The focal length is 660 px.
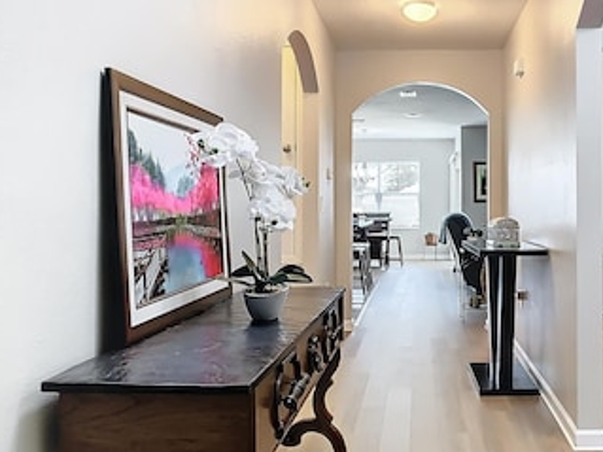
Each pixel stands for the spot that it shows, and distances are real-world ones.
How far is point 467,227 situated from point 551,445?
5.56 meters

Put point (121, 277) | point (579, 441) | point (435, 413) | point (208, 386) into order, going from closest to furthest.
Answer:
1. point (208, 386)
2. point (121, 277)
3. point (579, 441)
4. point (435, 413)

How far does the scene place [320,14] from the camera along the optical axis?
4851 millimetres

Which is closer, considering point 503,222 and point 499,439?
point 499,439

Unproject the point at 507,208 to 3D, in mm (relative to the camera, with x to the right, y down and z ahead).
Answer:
(1851, -153, 5717)

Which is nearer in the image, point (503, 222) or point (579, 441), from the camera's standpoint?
point (579, 441)

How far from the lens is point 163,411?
1.32 metres

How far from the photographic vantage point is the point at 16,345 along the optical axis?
132cm

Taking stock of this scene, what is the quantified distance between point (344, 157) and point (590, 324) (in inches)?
139

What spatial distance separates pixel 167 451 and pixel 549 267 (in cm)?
285

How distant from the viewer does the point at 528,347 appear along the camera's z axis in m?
4.42

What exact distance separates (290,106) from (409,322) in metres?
2.39

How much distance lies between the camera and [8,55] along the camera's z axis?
1271 millimetres

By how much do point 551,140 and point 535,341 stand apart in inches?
53.1

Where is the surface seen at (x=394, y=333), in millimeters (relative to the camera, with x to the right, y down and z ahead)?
(820, 937, 5723)

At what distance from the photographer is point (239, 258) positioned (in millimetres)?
2805

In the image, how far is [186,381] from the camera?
1.31m

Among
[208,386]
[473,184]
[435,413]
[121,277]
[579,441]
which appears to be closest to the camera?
[208,386]

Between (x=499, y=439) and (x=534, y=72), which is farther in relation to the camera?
(x=534, y=72)

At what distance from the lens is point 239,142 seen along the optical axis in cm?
171

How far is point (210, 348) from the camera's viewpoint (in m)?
1.57

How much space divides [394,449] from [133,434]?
1.94 meters

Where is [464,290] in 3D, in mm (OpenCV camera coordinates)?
(2050, 808, 8102)
